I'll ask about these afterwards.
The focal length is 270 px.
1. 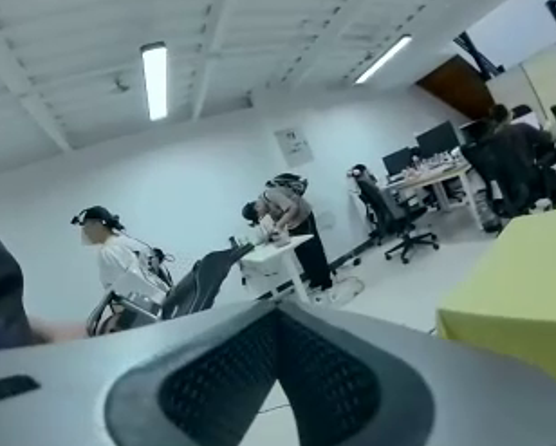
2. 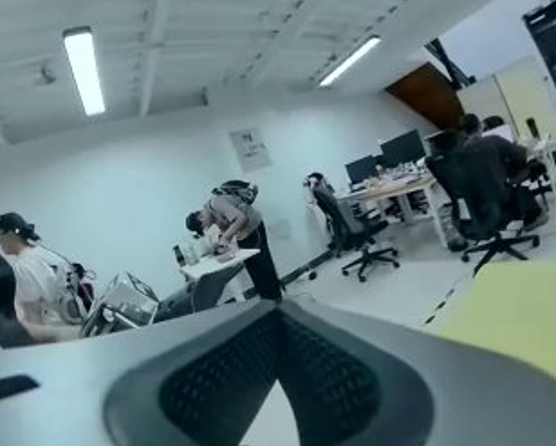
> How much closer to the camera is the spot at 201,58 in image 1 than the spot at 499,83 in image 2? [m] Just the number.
1.63
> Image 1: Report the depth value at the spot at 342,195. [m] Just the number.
4.07
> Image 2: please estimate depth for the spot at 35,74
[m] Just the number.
1.72
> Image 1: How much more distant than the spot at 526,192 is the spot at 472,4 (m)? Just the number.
0.96
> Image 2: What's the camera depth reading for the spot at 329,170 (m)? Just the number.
4.20
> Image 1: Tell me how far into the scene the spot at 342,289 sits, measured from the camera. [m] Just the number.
2.92
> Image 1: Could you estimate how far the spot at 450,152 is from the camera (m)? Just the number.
3.20
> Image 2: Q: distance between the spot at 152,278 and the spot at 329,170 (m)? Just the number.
2.94
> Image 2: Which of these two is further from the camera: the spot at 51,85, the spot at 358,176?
spot at 358,176
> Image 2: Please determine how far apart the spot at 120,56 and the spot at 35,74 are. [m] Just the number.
0.82
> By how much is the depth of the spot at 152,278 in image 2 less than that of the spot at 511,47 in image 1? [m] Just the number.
1.57
